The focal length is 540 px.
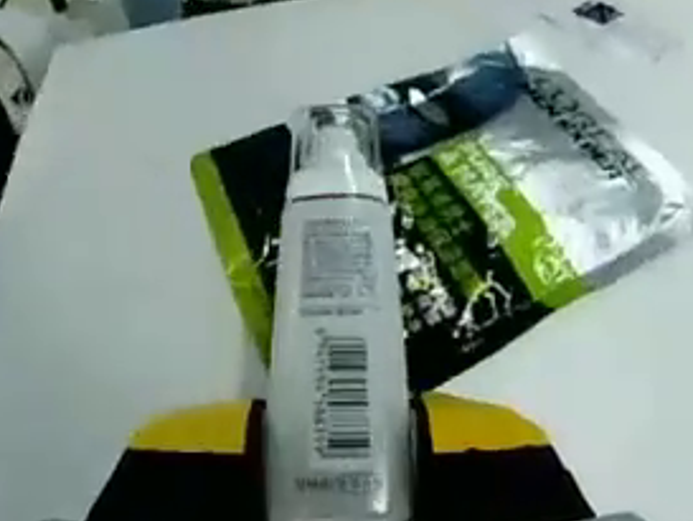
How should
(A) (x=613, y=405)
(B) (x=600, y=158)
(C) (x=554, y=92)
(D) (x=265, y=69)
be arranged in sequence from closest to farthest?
(A) (x=613, y=405)
(B) (x=600, y=158)
(C) (x=554, y=92)
(D) (x=265, y=69)

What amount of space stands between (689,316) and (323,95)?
0.160 meters

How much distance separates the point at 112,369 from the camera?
14.5 cm

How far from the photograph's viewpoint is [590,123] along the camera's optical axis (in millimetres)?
190

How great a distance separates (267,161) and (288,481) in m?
0.118

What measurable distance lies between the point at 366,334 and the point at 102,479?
83 millimetres

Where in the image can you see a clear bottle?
[336, 329]

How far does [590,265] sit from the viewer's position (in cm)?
15.5

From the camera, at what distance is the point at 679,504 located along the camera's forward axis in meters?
0.113

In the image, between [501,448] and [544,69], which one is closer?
[501,448]

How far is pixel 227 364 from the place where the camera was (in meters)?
0.147

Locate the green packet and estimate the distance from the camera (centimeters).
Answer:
(501, 217), 16.5 centimeters

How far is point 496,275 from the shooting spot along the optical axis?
154 mm

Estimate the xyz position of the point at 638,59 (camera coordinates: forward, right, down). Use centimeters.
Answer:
(21.9, 14.2, -9.1)

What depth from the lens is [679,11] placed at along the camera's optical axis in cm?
24.7

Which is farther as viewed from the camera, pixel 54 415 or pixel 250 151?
pixel 250 151

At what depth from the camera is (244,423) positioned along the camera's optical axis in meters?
0.099

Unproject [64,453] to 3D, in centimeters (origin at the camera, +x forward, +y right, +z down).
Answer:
(13.0, -7.8, 5.8)

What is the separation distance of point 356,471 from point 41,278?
0.421 ft
